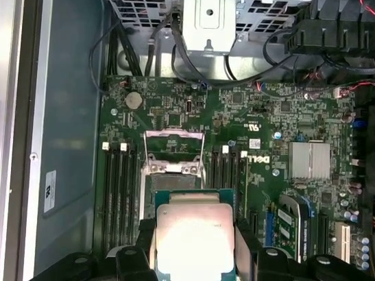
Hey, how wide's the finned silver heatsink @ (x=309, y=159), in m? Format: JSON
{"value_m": 0.046}
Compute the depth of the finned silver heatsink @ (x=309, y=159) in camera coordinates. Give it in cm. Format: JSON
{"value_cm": 31.2}
